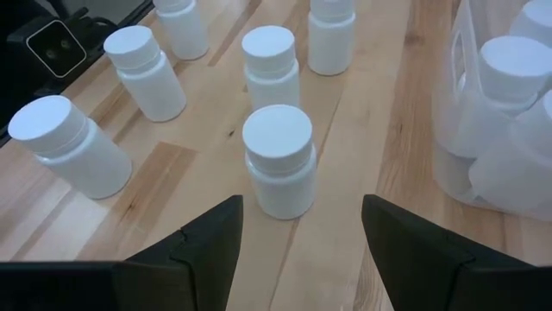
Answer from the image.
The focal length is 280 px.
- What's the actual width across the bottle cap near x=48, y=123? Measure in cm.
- 3.7 centimetres.
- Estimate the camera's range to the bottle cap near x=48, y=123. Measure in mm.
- 159 millimetres.
